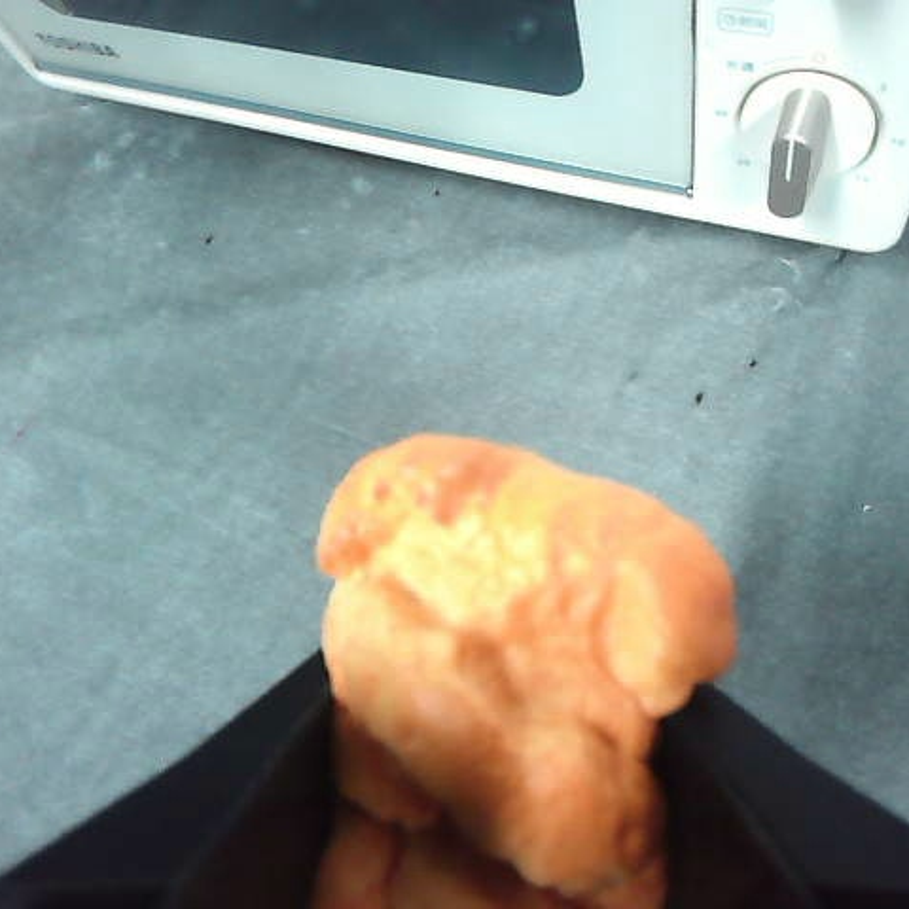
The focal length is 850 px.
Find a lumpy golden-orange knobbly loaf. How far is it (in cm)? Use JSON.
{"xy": [529, 610], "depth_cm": 9.1}
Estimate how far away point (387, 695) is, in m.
0.09
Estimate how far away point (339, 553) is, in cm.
10.2
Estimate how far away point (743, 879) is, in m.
0.08
